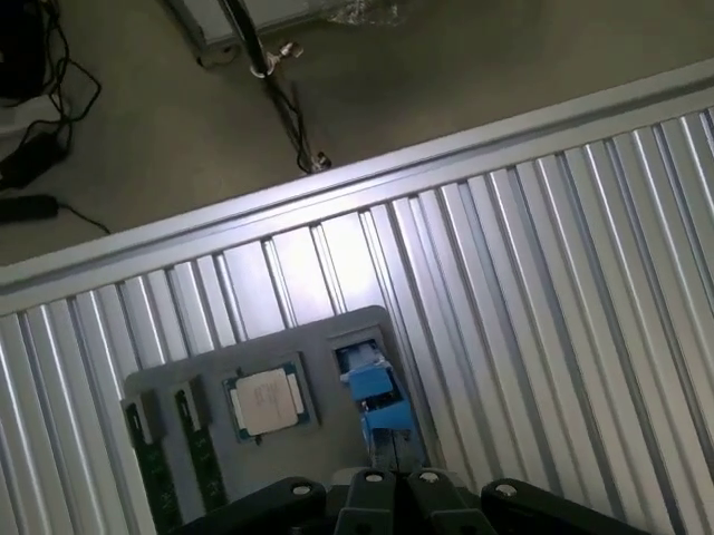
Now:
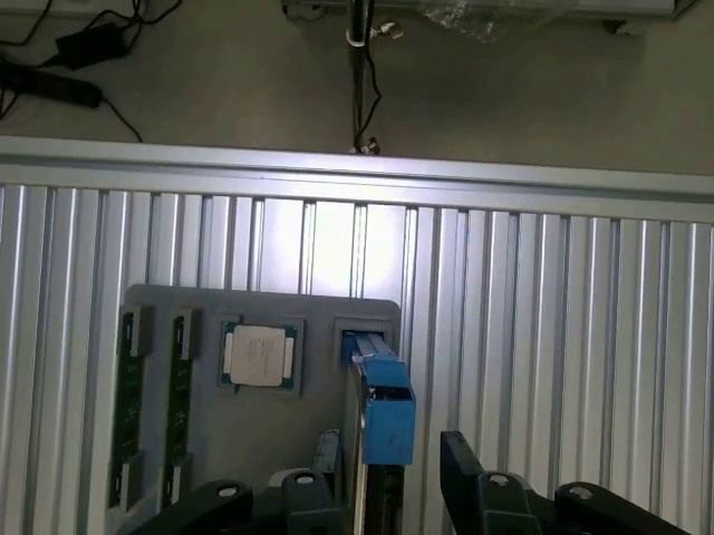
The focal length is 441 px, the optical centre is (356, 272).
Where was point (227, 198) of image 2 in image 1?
[188, 264]
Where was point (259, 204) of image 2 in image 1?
[220, 258]
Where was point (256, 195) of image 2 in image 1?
[213, 251]
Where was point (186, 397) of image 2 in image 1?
[213, 464]
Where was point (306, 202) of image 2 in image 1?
[263, 240]
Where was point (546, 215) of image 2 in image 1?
[492, 173]
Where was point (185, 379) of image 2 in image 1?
[207, 448]
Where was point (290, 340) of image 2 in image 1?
[292, 376]
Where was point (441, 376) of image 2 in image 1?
[447, 359]
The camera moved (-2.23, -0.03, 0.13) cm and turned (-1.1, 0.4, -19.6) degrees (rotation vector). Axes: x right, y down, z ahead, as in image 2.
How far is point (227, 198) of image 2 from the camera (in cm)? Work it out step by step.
In image 1: (188, 264)
Lens distortion: small
With the camera's turn undone = (188, 264) rotated by (1.1, -0.4, 19.6) degrees = (198, 199)
Parallax in x = 198 - 227 = -29 px
Pixels from centre = 198 - 356 = -158 px
Depth = (focal length · move right - pixels from centre · move ahead) / parallax = (441 · (-2.23) - (-158) · 0.13) / (-29) = (-983.43 - (-20.54)) / (-29) = -962.89 / (-29) = 33.2 cm
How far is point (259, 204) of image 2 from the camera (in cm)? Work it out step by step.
In image 1: (220, 258)
Lens distortion: small
With the camera's turn undone = (220, 258) rotated by (1.1, -0.4, 19.6) degrees = (231, 204)
Parallax in x = 231 - 259 = -28 px
Pixels from centre = 231 - 356 = -125 px
Depth = (focal length · move right - pixels from centre · move ahead) / parallax = (441 · (-2.23) - (-125) · 0.13) / (-28) = (-983.43 - (-16.25)) / (-28) = -967.18 / (-28) = 34.5 cm
